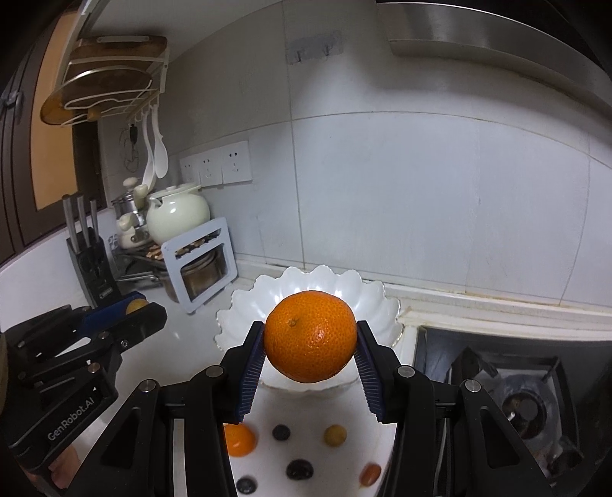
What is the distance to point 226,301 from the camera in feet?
1.681

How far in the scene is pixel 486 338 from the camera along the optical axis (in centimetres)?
31.2

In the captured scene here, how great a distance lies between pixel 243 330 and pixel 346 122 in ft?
1.284

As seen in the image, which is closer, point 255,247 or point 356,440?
point 356,440

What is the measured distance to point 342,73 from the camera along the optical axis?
1.001 feet

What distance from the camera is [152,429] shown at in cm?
4.4

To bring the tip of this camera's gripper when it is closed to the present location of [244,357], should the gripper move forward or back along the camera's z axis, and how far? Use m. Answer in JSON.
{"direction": "back", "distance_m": 0.042}

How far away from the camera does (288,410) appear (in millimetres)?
266

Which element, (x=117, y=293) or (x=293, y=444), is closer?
(x=293, y=444)

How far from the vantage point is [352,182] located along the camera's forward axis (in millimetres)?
394

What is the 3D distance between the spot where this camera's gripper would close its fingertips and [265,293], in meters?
0.321

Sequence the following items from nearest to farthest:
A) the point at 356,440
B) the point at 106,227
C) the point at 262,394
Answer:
the point at 356,440 → the point at 262,394 → the point at 106,227

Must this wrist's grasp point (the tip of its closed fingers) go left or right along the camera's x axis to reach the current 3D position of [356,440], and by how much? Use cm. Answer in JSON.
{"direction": "right", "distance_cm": 5.5}

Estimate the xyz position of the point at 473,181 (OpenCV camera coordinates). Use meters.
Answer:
(0.265, -0.132, 0.296)

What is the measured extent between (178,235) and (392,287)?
0.454 metres

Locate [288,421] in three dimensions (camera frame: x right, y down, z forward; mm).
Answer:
(-25, 201, 250)

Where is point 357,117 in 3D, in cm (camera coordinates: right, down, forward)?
(8.2, -24.3, 33.6)

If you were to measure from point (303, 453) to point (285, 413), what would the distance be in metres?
0.064

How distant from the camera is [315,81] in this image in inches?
13.01

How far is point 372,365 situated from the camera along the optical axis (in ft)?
0.274

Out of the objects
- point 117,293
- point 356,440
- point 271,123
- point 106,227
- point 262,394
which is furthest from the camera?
point 106,227

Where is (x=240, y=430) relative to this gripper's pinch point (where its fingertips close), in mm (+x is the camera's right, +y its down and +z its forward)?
(-78, 151, 78)

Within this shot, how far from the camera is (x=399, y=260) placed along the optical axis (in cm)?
41.8

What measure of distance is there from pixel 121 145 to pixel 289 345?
799mm

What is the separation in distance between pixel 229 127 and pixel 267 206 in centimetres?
20.6

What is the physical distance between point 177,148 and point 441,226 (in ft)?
2.222

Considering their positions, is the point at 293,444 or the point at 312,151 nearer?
the point at 293,444
